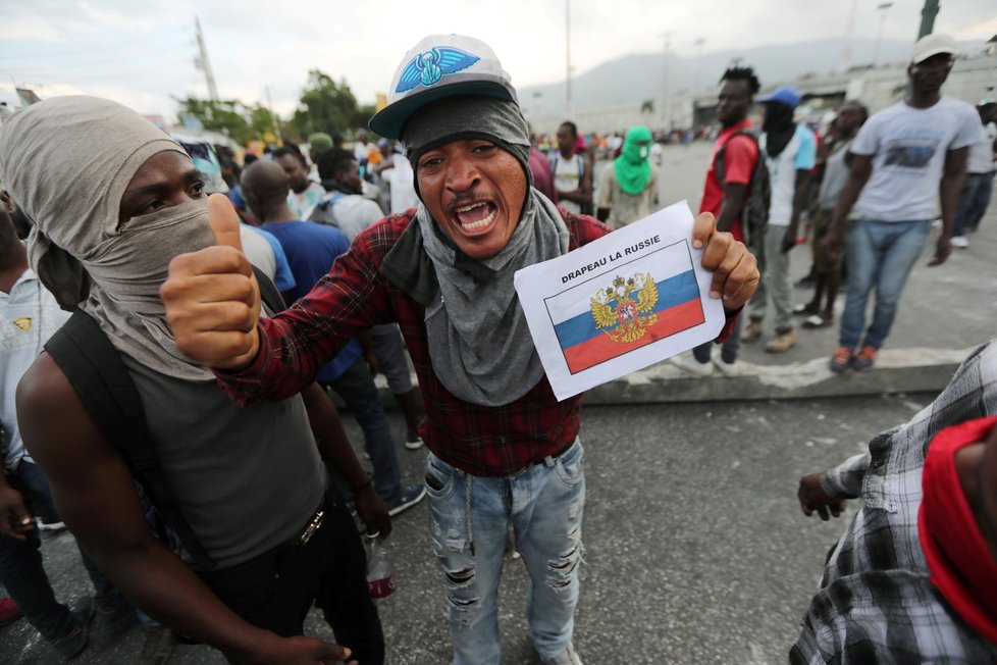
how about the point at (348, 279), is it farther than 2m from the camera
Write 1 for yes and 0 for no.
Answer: 0
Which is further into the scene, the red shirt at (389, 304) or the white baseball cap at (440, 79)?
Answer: the red shirt
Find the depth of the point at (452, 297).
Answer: about 0.816m
